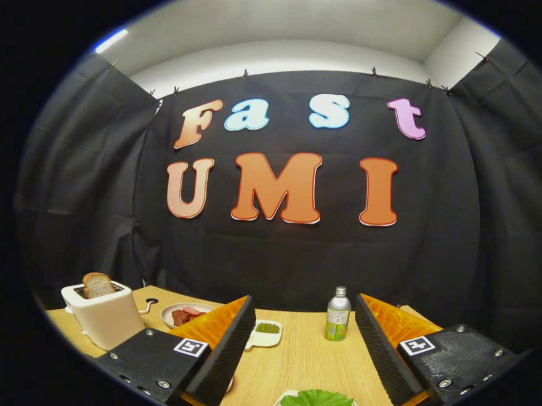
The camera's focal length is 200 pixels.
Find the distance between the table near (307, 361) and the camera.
roughly 31.1 centimetres

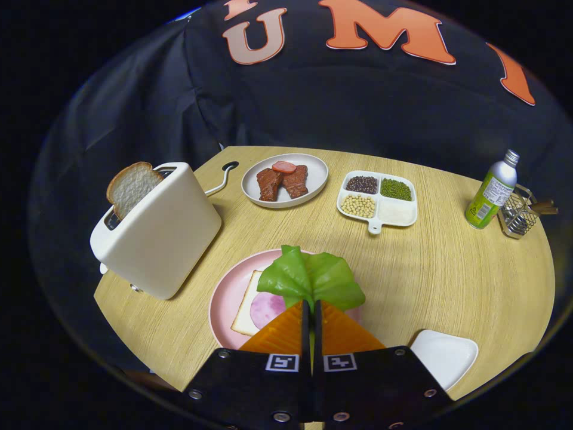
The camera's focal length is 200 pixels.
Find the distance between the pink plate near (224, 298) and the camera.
roughly 25.1 centimetres

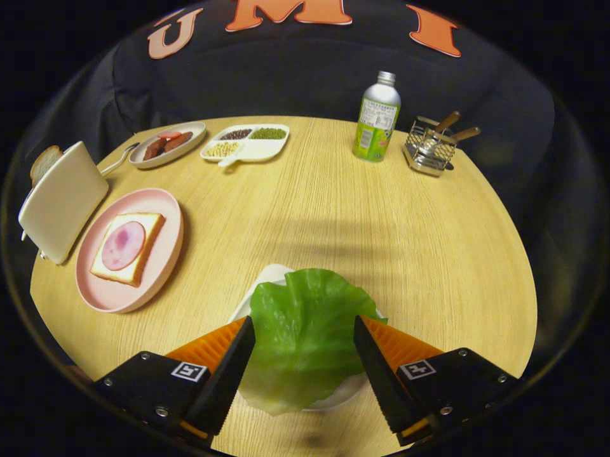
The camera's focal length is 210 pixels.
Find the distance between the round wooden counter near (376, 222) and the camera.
roughly 25.4 centimetres

